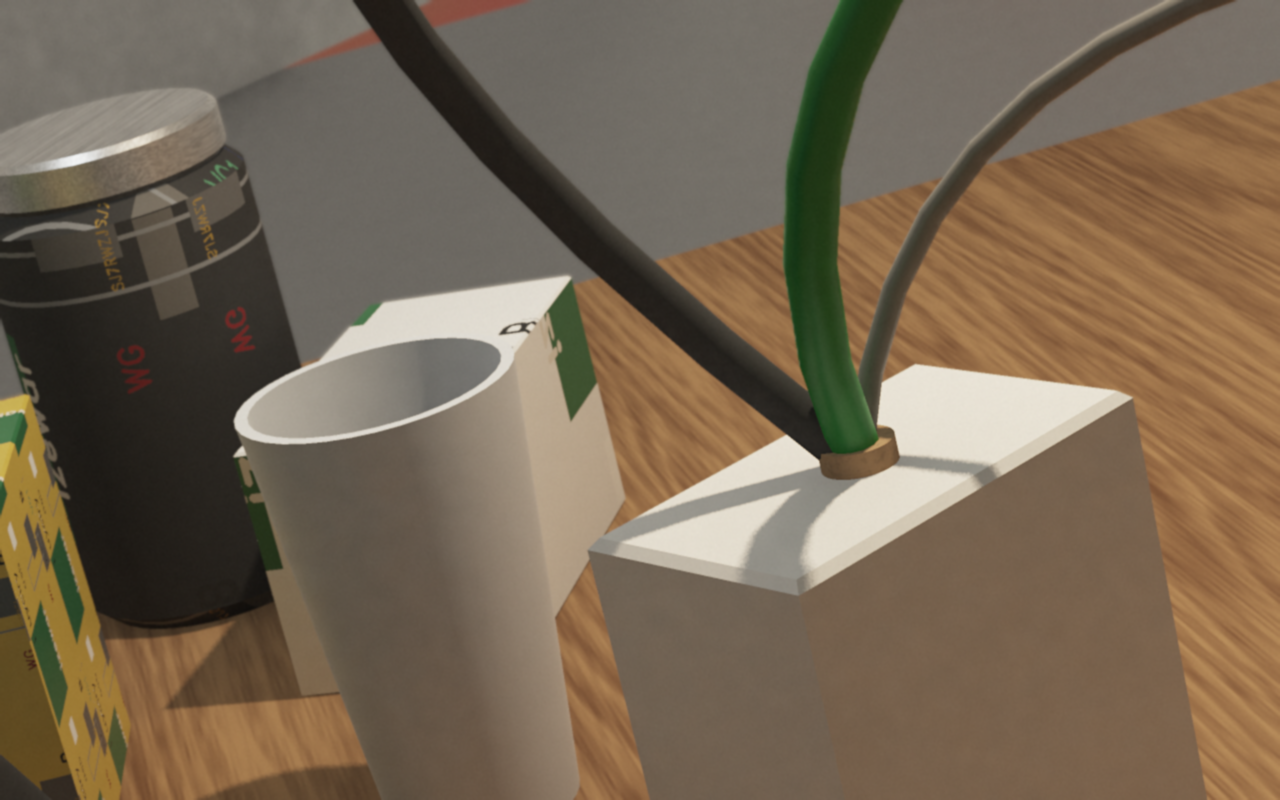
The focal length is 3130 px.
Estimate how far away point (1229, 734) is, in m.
0.702
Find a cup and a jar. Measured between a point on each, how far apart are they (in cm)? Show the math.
Cup: pixel (422, 562), depth ≈ 70.3 cm
Jar: pixel (143, 343), depth ≈ 87.6 cm
Difference across the image ≈ 10.4 cm
Depth difference = 87.6 − 70.3 = 17.3 cm
Straight-line distance = √(difference across the image² + depth difference²) = √(10.4² + 17.3²) = 20.2 cm
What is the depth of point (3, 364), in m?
3.976
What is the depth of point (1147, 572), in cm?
62.3
